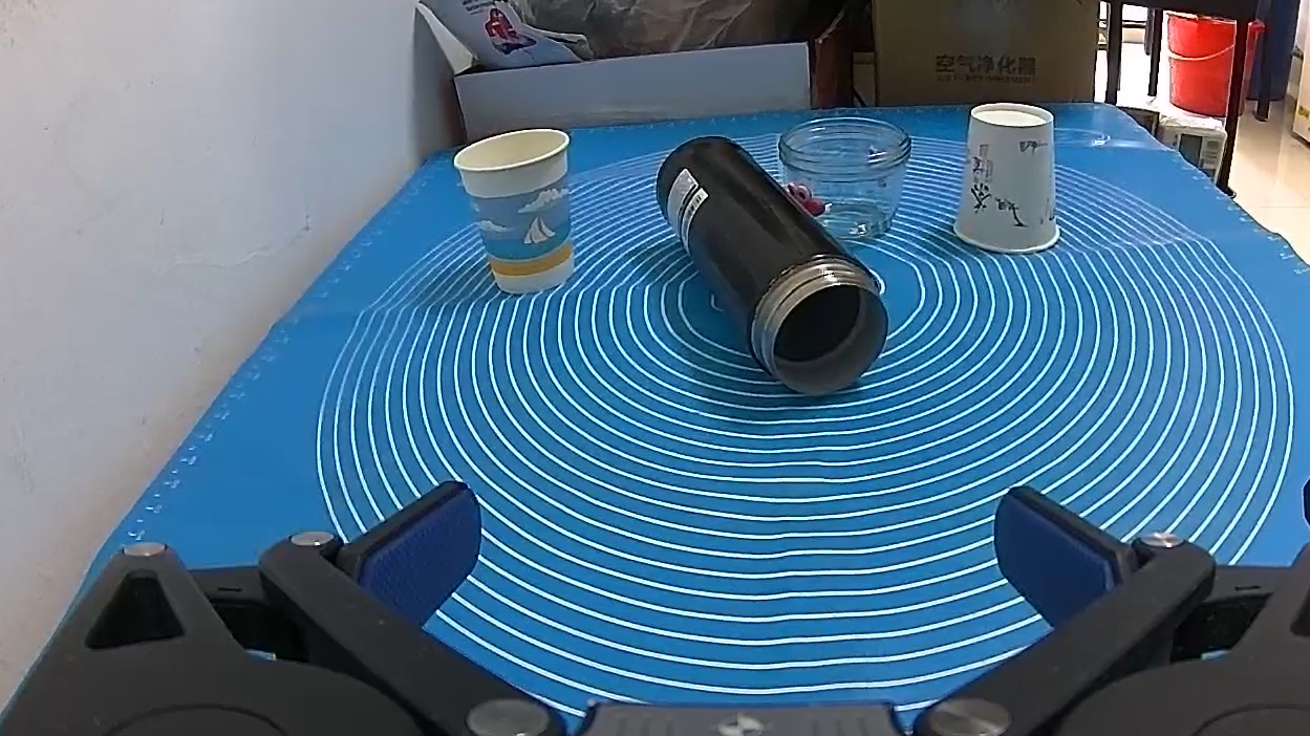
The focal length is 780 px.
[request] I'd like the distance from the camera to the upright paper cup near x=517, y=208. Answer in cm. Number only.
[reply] 43.6
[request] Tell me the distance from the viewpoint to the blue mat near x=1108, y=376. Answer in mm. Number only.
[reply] 350
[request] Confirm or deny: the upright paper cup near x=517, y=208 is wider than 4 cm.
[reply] Yep
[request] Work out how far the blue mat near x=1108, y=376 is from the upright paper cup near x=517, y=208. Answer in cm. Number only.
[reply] 33.1
